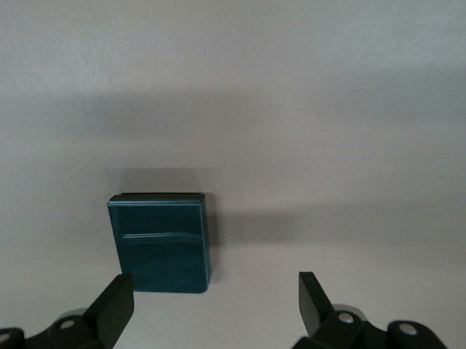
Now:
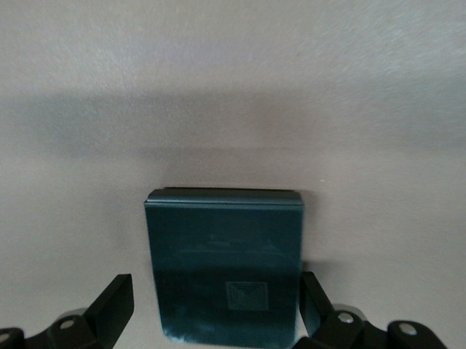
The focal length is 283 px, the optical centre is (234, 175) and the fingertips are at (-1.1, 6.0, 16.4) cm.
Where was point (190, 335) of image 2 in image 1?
[143, 285]
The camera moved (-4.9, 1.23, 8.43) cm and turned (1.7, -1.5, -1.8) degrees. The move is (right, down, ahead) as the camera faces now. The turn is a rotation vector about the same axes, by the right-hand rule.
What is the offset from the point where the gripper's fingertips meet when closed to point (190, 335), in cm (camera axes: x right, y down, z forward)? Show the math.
Same point in image 1: (143, 285)
Lens distortion: small
Corrected for the turn = (143, 285) rotated by (-1.7, 1.5, 1.8) degrees = (147, 291)
Shift in y = 291 - 335 = -44 px
Pixels from centre = 291 - 175 = 116 px
Depth = (focal length * move down - pixels from centre * move ahead) / shift = (283 * 1.23 - 116 * 8.43) / (-44) = (348.09 - 977.88) / (-44) = -629.79 / (-44) = 14.3 cm
Right of the camera = (x - centre x) * depth / focal length = (190 - 234) * 14.3 / 283 = -2.2 cm
Down from the camera = (y - centre y) * depth / focal length = (335 - 175) * 14.3 / 283 = 8.1 cm
Offset = (right, down, depth) - fingertips = (-2.2, 8.1, 14.3) - (-1.1, 6.0, 16.4) = (-1.1, 2.1, -2.1) cm
Would the fingertips close on that exact spot? no
